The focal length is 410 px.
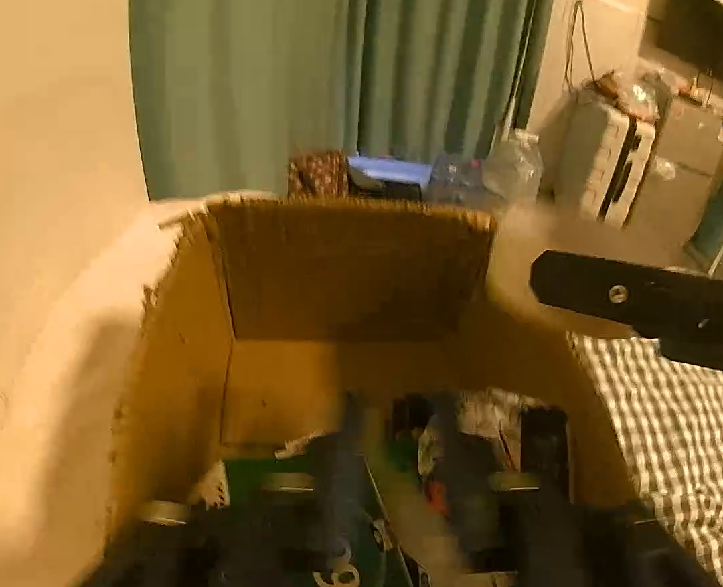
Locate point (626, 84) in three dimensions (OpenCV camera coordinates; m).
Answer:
(1.170, -0.951, 1.385)

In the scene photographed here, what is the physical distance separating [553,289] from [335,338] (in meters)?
0.24

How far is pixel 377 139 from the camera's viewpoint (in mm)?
1917

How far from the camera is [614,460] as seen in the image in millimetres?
161

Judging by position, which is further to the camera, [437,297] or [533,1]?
[533,1]

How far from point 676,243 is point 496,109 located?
1273 mm

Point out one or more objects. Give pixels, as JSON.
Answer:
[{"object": "checked cloth", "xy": [672, 430]}, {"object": "green pack", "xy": [344, 570]}, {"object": "open cardboard box", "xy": [344, 269]}]

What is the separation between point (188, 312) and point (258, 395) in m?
0.10

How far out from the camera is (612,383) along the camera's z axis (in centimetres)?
36.1

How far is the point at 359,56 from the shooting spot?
64.42 inches

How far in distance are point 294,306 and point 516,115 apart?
177.2cm

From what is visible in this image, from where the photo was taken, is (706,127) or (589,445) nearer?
(589,445)

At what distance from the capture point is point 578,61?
1.53 meters

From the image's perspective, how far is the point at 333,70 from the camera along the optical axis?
1511 mm

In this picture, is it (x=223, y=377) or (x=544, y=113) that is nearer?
(x=223, y=377)

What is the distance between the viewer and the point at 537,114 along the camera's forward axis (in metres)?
1.78

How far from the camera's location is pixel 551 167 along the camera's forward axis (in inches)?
75.50

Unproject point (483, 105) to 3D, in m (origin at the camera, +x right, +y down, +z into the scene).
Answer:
(0.544, -0.864, 1.679)
